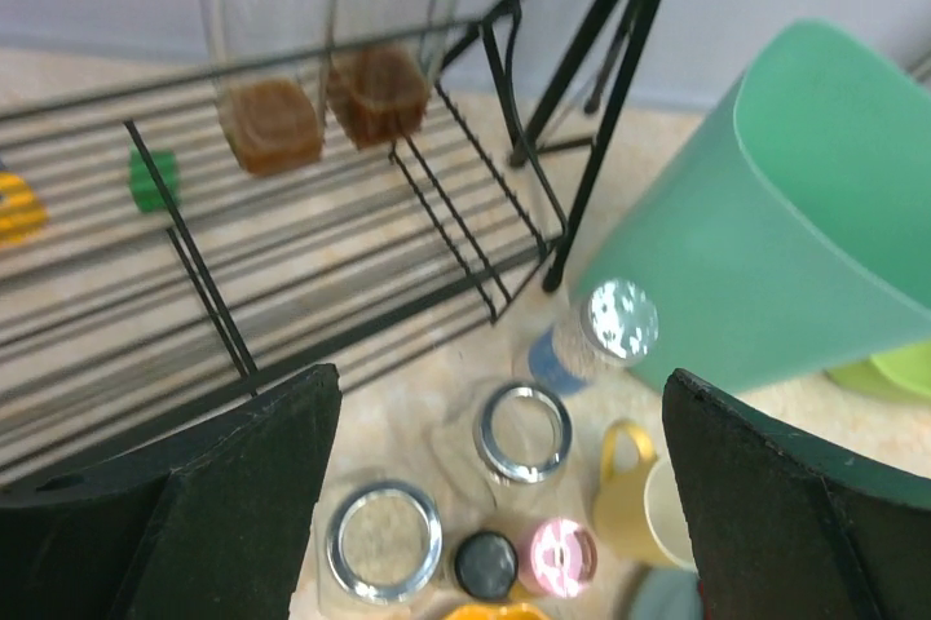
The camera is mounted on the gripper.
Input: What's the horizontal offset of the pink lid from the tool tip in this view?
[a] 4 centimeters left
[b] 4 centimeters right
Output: [b] 4 centimeters right
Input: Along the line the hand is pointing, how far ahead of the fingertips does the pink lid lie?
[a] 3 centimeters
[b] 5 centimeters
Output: [a] 3 centimeters
